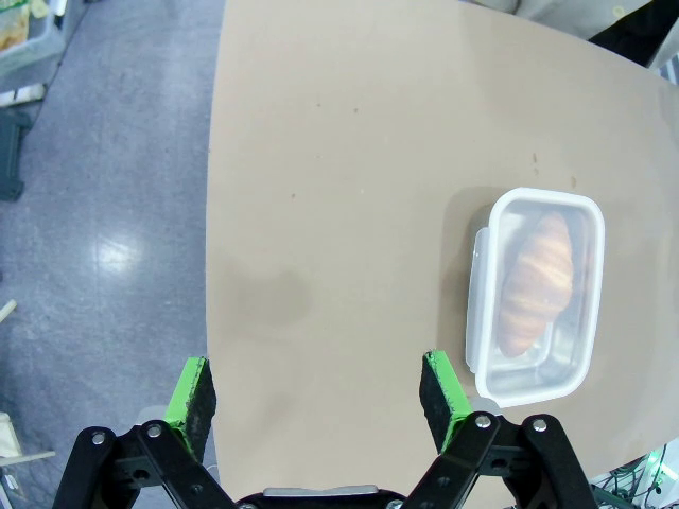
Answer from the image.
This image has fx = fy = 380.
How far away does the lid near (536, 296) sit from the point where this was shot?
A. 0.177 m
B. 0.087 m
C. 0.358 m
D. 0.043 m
C
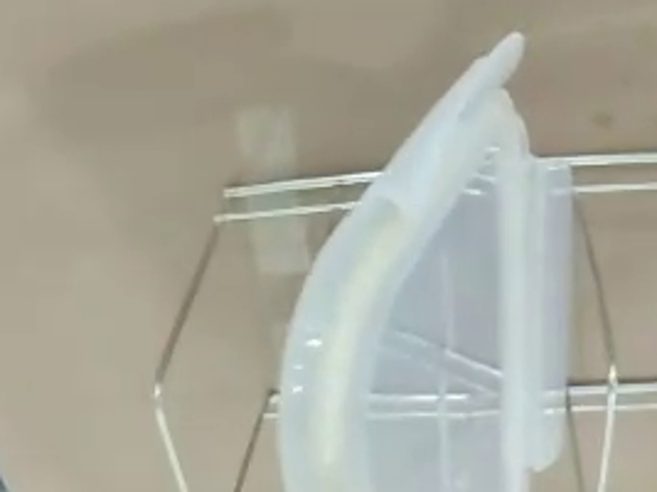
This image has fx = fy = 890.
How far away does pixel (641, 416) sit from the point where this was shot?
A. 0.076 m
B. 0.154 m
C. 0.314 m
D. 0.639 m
C
